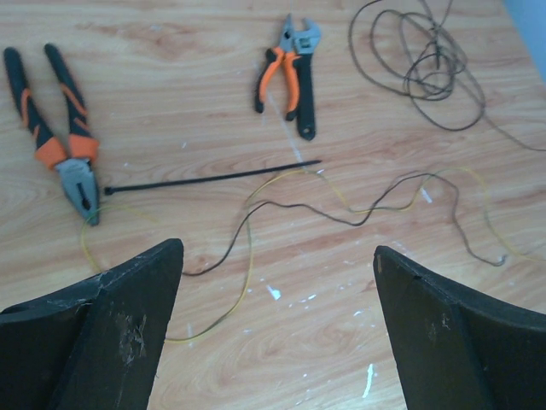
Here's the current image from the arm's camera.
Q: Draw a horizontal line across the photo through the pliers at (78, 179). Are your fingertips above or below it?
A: below
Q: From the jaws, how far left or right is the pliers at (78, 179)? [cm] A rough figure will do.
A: left 19 cm
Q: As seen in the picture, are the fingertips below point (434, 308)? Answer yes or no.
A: no
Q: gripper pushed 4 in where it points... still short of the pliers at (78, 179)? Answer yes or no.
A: yes
